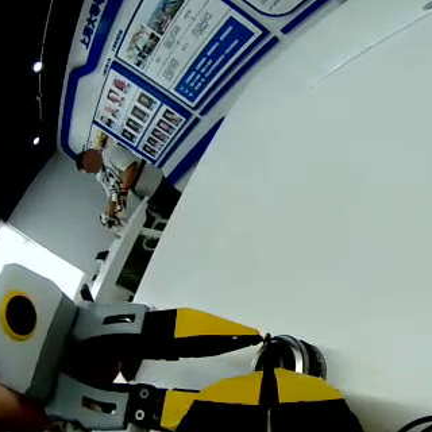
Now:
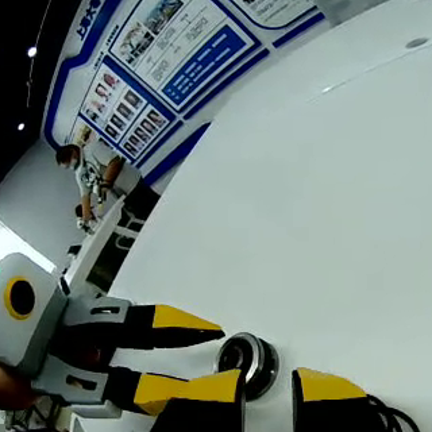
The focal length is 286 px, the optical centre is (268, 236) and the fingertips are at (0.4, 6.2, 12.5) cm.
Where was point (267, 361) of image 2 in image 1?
[313, 365]
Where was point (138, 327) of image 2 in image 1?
[156, 338]
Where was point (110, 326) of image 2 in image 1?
[125, 337]
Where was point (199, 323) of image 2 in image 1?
[231, 328]
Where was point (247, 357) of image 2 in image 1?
[288, 361]
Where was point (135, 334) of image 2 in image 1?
[154, 346]
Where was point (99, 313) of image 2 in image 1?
[113, 323]
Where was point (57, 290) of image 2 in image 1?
[64, 303]
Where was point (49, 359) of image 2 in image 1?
[61, 380]
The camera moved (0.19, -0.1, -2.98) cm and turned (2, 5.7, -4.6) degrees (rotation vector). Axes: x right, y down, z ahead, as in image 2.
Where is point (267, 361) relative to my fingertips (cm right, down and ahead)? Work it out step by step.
Match in image 1: (313, 365)
Lens distortion: too large to triangulate
Depth by eye ~ 16.3 cm
Right of the camera ~ 0.0 cm
Down from the camera ~ 7.6 cm
From the fingertips = (right, down, depth) - fingertips = (0.0, 7.6, 16.3) - (0.4, 6.2, 12.5) = (-0.4, 1.4, 3.8) cm
If I closed now, would that point be between the fingertips? no
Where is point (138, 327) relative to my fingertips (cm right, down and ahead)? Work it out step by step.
Match in image 1: (156, 338)
Lens distortion: too large to triangulate
Depth by eye ~ 16.9 cm
Right of the camera ~ -8.6 cm
Down from the camera ~ 6.0 cm
From the fingertips = (right, down, depth) - fingertips = (-8.6, 6.0, 16.9) - (0.4, 6.2, 12.5) = (-9.0, -0.2, 4.4) cm
If I closed now, would that point be between the fingertips? no
